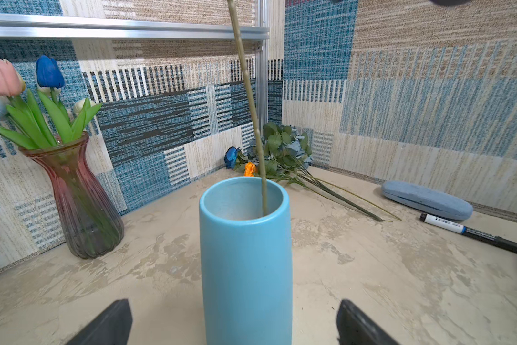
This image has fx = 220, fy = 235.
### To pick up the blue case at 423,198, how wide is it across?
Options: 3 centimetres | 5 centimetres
5 centimetres

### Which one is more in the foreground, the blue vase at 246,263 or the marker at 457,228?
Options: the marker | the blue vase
the blue vase

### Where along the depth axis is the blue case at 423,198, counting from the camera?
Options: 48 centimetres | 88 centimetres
48 centimetres

